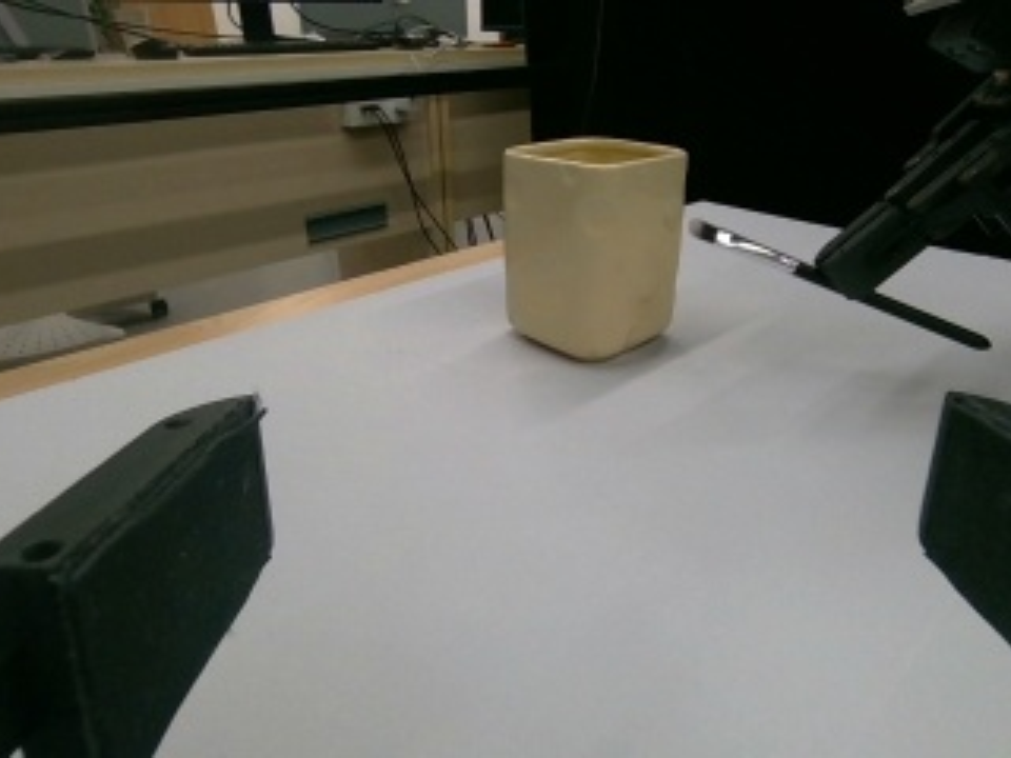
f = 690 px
Query: To pick up the cup at x=595, y=187, how wide is it across?
A: 18 centimeters B: 10 centimeters C: 34 centimeters
Result: B
Query: Depth of the cup at x=595, y=187 from the viewer?
A: 34 centimeters B: 17 centimeters C: 68 centimeters D: 9 centimeters
Result: A
